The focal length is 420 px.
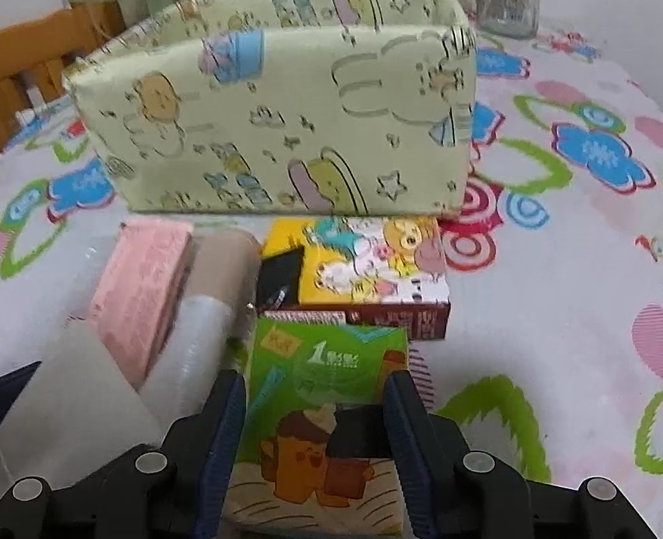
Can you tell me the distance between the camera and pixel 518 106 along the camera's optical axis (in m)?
0.286

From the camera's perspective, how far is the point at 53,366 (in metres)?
0.119

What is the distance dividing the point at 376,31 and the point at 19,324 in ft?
0.749

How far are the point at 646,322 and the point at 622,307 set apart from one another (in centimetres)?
1.4

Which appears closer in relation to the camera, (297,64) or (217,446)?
(217,446)

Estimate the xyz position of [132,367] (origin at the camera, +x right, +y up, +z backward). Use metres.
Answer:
(-0.078, -0.039, -0.150)

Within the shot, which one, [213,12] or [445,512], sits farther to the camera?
[213,12]

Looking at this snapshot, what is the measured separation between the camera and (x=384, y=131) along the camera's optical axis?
167mm

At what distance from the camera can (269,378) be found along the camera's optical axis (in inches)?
4.87

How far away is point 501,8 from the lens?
1.263 ft

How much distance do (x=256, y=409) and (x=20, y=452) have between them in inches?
3.19

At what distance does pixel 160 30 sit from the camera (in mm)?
230

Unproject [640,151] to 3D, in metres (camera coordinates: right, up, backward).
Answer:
(0.230, 0.088, -0.242)

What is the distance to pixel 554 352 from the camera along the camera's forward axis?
5.89 inches

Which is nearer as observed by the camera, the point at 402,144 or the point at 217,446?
the point at 217,446

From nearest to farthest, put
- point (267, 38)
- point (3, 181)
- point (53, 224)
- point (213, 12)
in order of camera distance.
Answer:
point (267, 38)
point (53, 224)
point (213, 12)
point (3, 181)

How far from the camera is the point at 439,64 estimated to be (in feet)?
0.463

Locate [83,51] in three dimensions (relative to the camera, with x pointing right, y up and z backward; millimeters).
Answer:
(-427, 385, -570)

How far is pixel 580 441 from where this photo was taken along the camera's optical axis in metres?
0.124

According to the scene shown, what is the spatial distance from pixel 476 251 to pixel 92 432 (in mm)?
173

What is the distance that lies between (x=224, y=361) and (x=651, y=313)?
19.0cm

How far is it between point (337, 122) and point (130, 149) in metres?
0.104

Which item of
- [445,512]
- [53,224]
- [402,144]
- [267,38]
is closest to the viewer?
[445,512]
